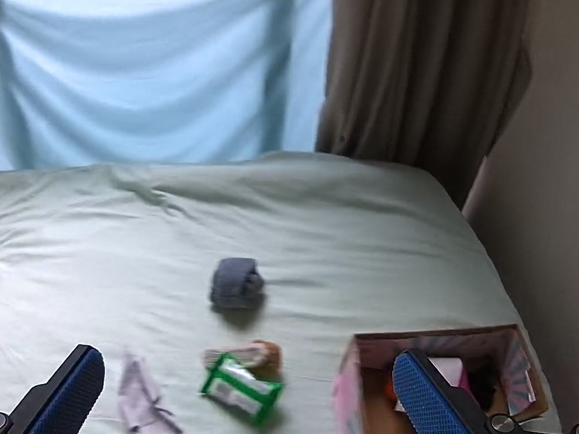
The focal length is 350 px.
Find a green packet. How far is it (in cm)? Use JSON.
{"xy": [243, 392], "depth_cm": 45.4}
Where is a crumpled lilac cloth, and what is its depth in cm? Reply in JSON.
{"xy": [143, 397], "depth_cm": 46.8}
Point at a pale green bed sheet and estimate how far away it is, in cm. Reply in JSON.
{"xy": [26, 256], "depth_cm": 64.3}
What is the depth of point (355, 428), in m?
0.382
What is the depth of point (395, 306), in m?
0.595
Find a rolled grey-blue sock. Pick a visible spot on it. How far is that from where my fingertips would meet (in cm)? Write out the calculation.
Where the fingertips would meet: pixel (249, 345), depth ≈ 13.1 cm
Rolled grey-blue sock: pixel (236, 284), depth ≈ 55.4 cm
Ahead = object depth - fingertip depth = 55.4 - 13.1 = 42.3 cm
Right of the fingertips ≈ -2.1 cm
Down from the fingertips ≈ 1.2 cm
Straight-line distance = √(ahead² + right² + down²) = √(42.3² + (-2.1)² + 1.2²) = 42.4 cm
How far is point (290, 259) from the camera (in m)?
0.667
